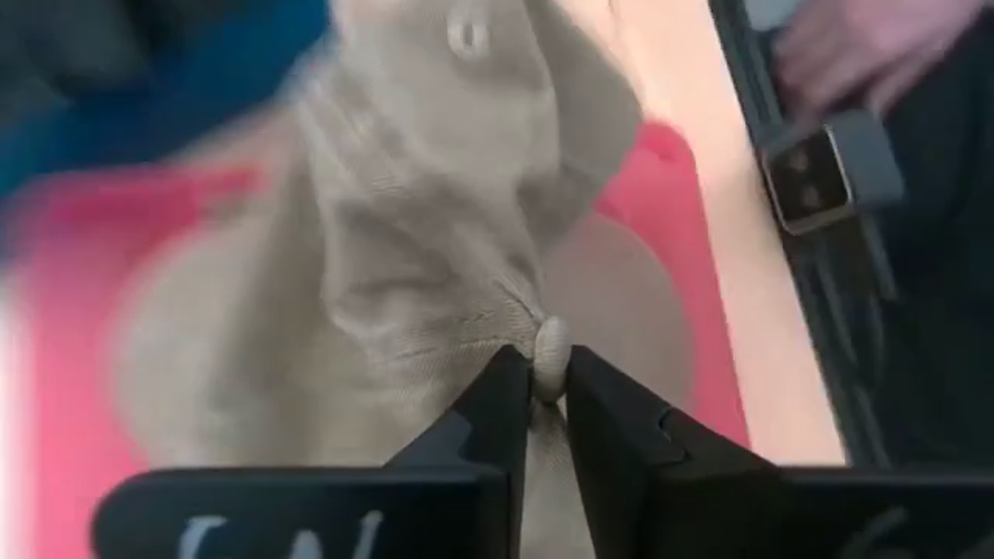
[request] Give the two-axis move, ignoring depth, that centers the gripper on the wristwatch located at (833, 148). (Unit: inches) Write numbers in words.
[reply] Right: five inches, up: one inch.
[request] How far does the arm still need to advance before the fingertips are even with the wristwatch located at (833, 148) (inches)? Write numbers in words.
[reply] Five inches.
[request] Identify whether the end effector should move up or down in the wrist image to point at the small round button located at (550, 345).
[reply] Up.
